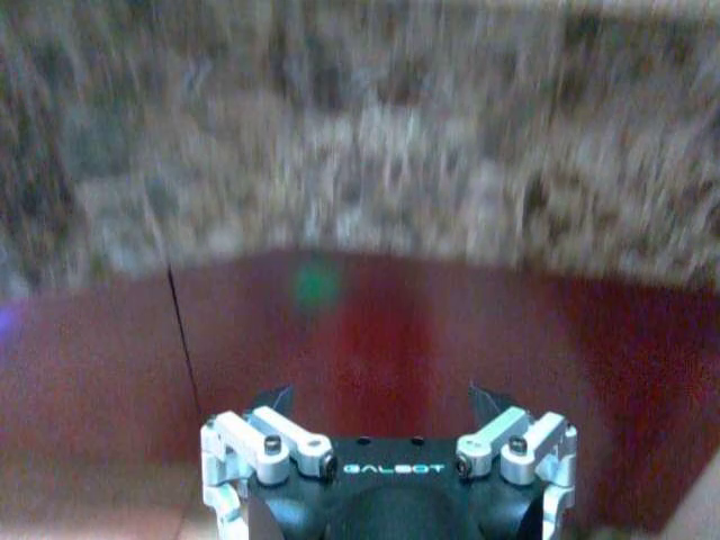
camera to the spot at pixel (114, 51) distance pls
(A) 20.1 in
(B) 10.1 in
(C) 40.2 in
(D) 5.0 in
(B) 10.1 in
